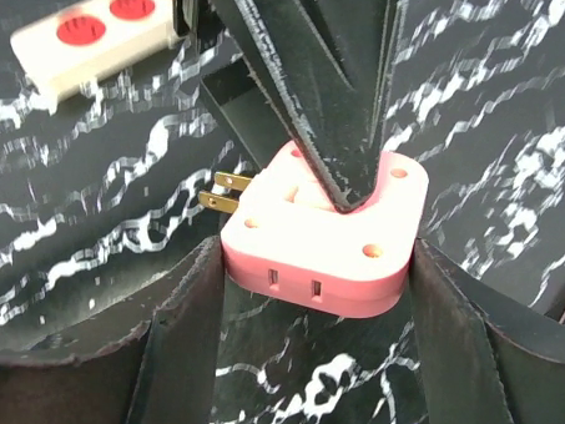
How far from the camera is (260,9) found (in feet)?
0.46

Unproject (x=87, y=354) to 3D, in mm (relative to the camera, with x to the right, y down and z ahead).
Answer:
(-28, 20, 73)

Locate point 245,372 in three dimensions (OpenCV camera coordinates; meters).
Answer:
(-0.023, 0.102, 0.320)

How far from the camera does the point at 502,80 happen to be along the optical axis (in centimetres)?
43.6

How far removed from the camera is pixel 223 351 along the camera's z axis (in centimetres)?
32.5

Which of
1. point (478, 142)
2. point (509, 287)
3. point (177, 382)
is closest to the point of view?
point (177, 382)

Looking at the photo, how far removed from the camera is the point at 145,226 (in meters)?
0.35

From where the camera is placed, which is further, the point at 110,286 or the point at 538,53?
the point at 538,53

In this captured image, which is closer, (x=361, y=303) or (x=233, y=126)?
(x=361, y=303)

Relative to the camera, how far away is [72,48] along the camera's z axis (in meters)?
0.38

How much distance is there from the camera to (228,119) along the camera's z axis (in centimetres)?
21.0

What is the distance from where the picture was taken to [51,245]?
34.6 centimetres

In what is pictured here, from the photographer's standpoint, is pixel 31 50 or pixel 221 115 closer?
pixel 221 115

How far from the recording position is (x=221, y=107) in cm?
21.0

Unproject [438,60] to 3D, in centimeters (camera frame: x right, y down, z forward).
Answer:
(14.6, -14.2, 43.9)

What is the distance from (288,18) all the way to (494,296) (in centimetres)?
9.7

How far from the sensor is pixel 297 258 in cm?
13.6

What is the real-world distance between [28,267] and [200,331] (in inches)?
10.59

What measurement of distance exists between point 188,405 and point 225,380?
221 mm

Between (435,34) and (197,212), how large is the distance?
11.25 inches

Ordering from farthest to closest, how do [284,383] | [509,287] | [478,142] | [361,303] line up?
[478,142] → [509,287] → [284,383] → [361,303]

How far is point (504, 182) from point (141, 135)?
0.968 ft

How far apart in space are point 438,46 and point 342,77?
0.35m
